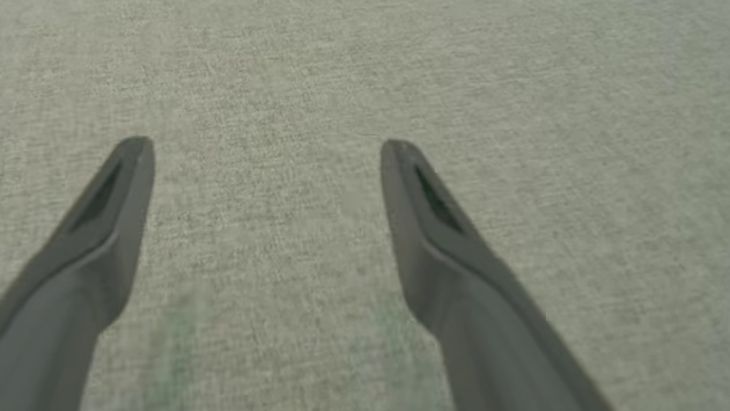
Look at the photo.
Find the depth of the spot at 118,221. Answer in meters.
0.078 meters
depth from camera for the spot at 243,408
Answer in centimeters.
11.4 centimeters
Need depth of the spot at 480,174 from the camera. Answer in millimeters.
168 millimeters
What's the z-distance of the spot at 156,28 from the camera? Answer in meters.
0.204 meters
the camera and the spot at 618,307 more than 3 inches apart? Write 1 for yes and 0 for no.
1
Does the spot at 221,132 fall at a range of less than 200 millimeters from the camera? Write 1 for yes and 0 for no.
1
